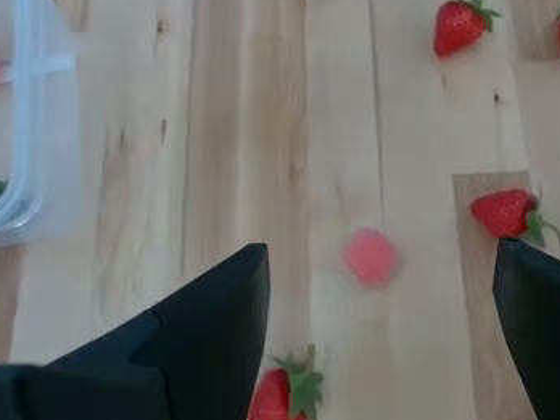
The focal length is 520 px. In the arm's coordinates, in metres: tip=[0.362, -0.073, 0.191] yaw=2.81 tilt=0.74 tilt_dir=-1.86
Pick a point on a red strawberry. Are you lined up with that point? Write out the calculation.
Red strawberry: pixel (506, 210)
Where the gripper would land if lowered vertically: (361, 339)
Offset right in the image ~ 0.080 m
Offset up in the image ~ 0.066 m
Image right, in the arm's axes = (cos(yaw), sin(yaw)) = (cos(2.81), sin(2.81)) = (-0.946, 0.326)
Image up, in the arm's axes = (-sin(yaw), cos(yaw)) = (-0.326, -0.946)
Move = offset right * image right + offset up * image up = 0.080 * (-0.946, 0.326) + 0.066 * (-0.326, -0.946) = (-0.097, -0.036) m
New position = tip + move = (0.362, -0.073) + (-0.097, -0.036) = (0.265, -0.109) m
Distance to move = sqrt((-0.097)**2 + (-0.036)**2) = 0.103 m
Lined up (within 0.02 m)? 0.103 >= 0.02, so no
